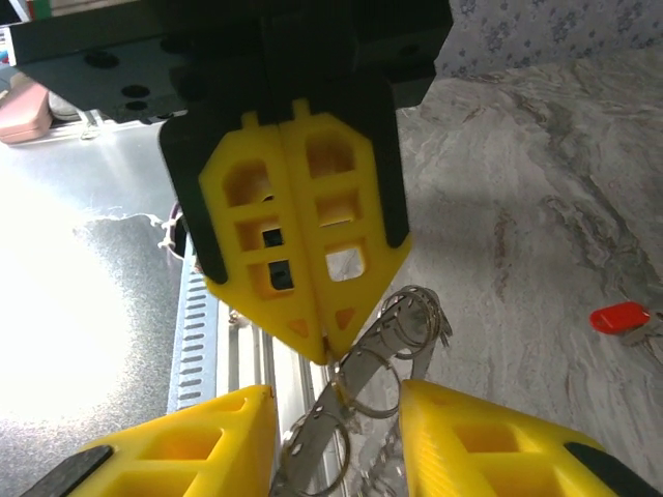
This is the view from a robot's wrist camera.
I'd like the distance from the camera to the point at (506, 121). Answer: The camera is 21.6 inches from the point at (506, 121).
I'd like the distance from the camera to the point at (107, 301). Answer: The camera is 15.7 inches from the point at (107, 301).
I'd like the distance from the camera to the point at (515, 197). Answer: The camera is 17.7 inches from the point at (515, 197).
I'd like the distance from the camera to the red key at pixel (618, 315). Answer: The camera is 13.2 inches from the red key at pixel (618, 315).
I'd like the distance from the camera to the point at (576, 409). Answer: The camera is 11.6 inches from the point at (576, 409).
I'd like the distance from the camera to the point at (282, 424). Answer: The camera is 12.1 inches from the point at (282, 424).
